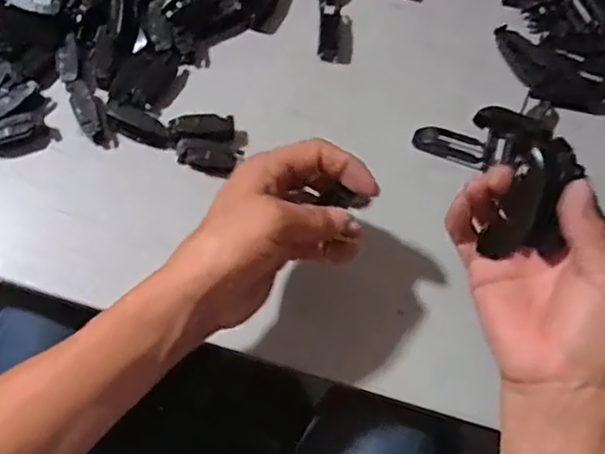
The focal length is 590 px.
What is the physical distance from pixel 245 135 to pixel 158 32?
0.11m

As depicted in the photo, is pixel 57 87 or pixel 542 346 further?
pixel 57 87

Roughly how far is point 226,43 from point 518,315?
0.30 meters

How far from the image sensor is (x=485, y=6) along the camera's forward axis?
522 millimetres

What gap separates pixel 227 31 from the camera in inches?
18.65

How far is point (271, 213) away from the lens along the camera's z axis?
11.83 inches

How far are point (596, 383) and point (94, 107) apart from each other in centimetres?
36.1

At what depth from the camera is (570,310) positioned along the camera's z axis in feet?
1.08

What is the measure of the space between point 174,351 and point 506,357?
0.18 metres

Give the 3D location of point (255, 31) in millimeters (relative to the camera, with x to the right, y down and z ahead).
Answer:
(-40, -160, 485)

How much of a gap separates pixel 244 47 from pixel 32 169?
19.4 centimetres

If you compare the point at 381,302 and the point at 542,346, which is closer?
the point at 542,346

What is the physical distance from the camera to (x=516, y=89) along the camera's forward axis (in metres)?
0.49

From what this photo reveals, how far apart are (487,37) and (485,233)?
0.22m

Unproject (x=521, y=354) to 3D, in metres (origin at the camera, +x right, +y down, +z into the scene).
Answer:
(0.115, 0.069, 0.339)

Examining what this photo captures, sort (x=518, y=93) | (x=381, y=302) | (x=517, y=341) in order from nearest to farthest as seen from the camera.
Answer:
(x=517, y=341)
(x=381, y=302)
(x=518, y=93)

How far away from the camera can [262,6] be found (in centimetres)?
48.0

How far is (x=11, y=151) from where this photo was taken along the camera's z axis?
0.41 metres

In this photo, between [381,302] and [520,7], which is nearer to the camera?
[381,302]

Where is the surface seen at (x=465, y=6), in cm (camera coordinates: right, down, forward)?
(13.3, -18.3, 52.2)

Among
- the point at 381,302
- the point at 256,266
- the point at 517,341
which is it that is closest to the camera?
the point at 256,266

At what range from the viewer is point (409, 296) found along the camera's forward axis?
1.390 ft

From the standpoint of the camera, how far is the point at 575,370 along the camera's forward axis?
323mm
